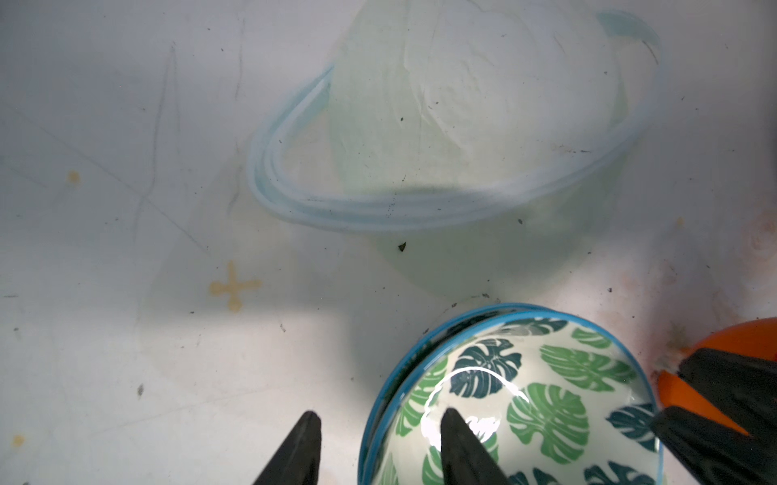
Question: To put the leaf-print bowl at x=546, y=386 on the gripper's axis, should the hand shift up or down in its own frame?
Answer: Shift down.

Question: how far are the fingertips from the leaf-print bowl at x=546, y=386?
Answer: That's about 0.10 meters.

